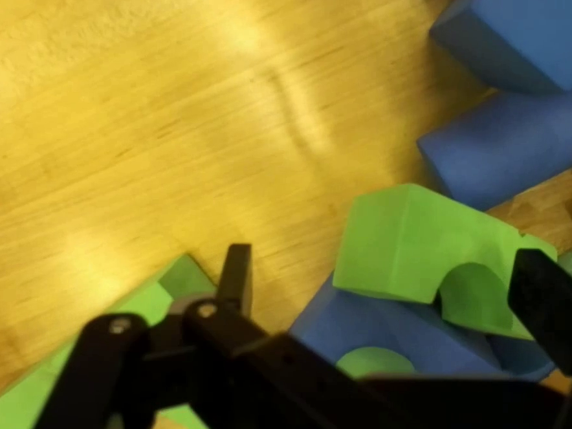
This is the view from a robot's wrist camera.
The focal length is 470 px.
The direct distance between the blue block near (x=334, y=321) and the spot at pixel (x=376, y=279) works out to 5 cm.
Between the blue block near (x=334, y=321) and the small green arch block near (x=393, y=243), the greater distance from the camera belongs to the blue block.
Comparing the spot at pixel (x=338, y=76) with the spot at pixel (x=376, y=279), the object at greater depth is the spot at pixel (x=338, y=76).
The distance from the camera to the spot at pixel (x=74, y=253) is 25 cm.
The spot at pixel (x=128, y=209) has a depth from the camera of 24 cm.
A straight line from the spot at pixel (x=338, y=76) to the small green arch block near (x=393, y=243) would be 9 cm long.
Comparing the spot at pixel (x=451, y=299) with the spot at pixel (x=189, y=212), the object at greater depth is the spot at pixel (x=189, y=212).
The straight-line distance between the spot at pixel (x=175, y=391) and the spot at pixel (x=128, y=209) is 14 cm.
